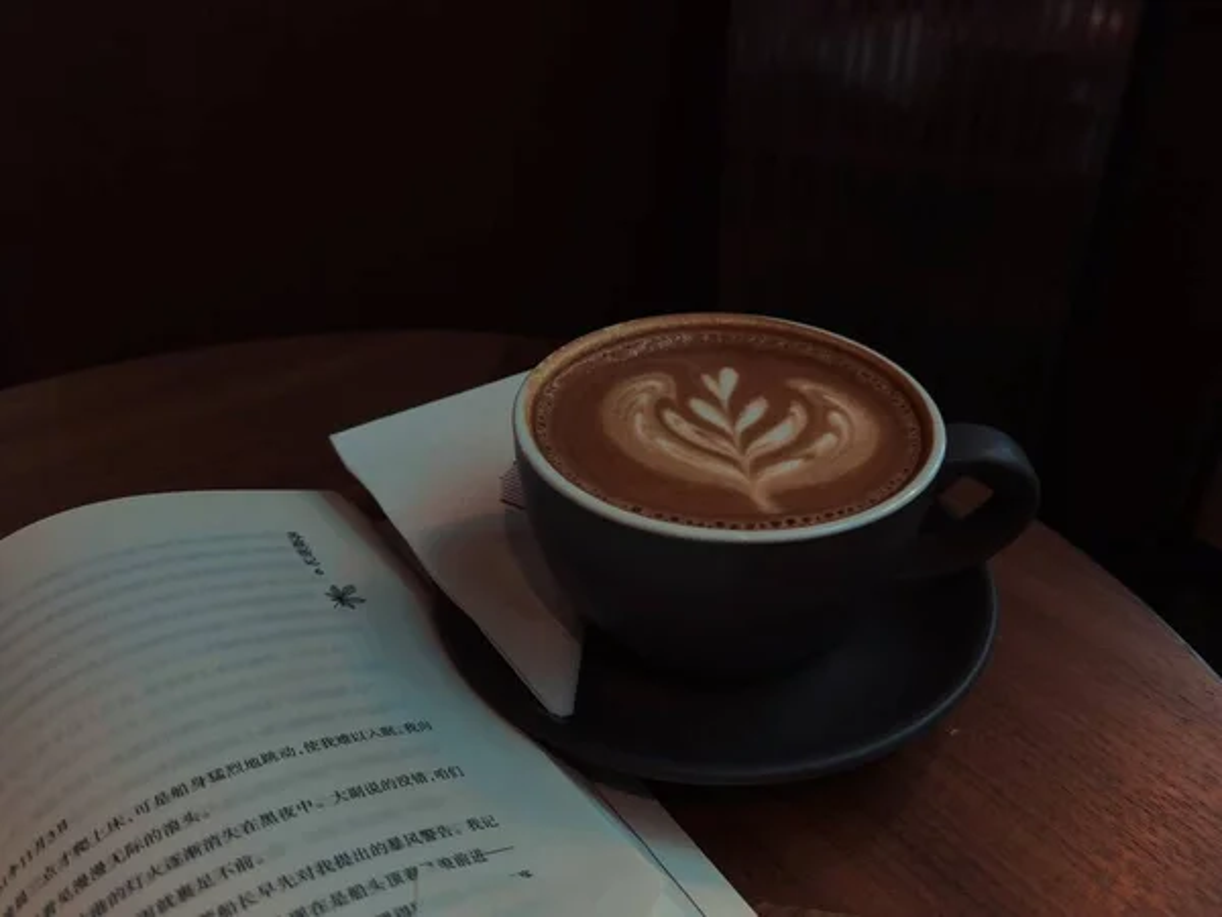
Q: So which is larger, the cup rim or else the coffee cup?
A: coffee cup
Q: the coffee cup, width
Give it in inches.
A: 3.5
